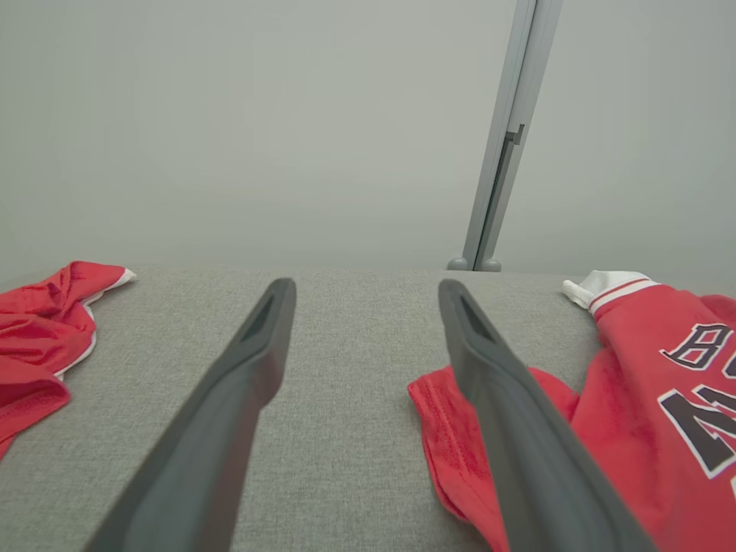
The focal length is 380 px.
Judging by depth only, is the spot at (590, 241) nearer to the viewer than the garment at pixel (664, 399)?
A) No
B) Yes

A

